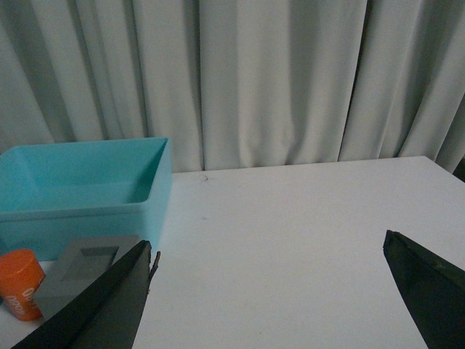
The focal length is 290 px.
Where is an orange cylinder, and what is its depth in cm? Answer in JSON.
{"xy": [22, 273], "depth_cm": 33.4}
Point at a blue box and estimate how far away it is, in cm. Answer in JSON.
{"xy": [55, 189], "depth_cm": 62.7}
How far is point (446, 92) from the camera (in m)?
0.612
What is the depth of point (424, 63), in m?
0.600
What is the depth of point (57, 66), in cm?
51.8
